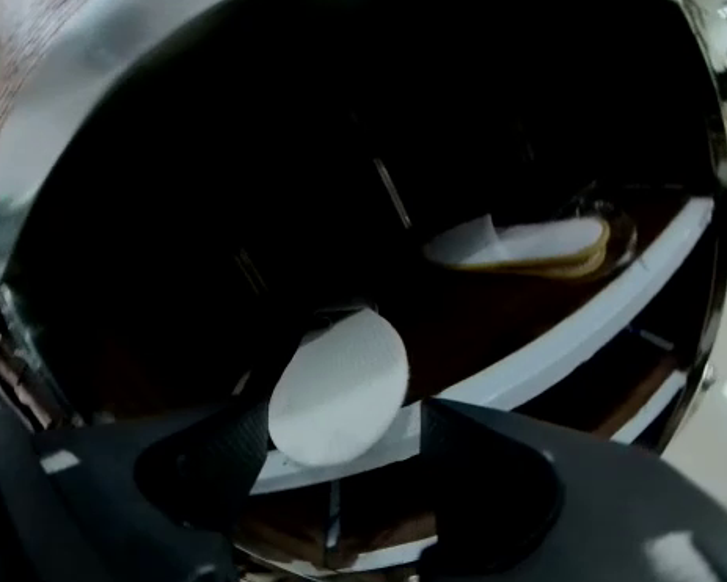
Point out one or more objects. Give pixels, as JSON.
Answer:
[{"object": "cart shelf", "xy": [594, 323]}, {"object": "slipper", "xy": [338, 388]}]

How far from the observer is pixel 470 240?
0.28 metres

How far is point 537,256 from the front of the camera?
0.21 meters

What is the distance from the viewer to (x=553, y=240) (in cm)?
20.3

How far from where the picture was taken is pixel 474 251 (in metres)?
0.27

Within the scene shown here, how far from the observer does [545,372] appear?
5.49 inches

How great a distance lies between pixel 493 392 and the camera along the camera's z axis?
0.14 meters

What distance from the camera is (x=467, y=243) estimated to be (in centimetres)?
28.4
